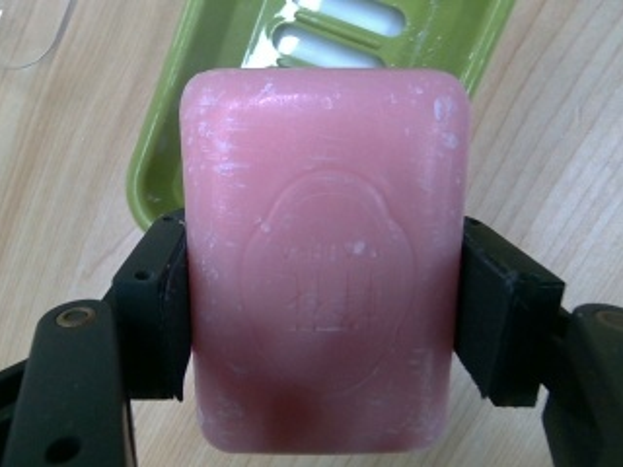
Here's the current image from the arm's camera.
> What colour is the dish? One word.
Green
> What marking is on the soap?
It has a faint embossed emblem inside a rounded outline.
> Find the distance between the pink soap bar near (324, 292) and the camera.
69 mm
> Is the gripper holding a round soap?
No, the soap in the gripper is rectangular with rounded corners.
